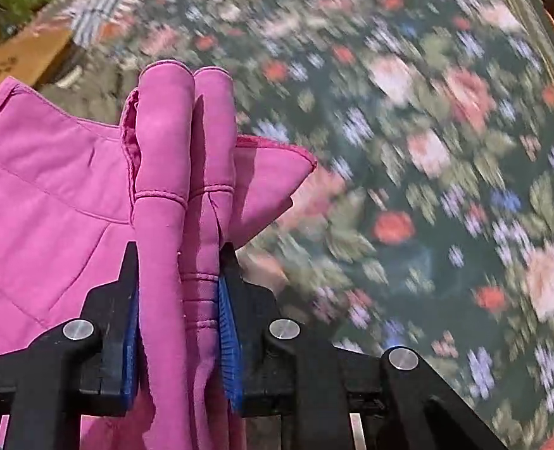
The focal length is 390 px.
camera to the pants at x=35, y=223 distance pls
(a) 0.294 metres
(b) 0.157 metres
b
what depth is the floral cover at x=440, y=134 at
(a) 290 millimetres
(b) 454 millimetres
a
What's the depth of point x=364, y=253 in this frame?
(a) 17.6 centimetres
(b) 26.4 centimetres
b
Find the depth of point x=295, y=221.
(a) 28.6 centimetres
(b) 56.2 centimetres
a
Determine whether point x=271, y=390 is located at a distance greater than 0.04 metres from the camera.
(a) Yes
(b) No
a
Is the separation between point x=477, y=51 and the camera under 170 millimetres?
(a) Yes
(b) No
b
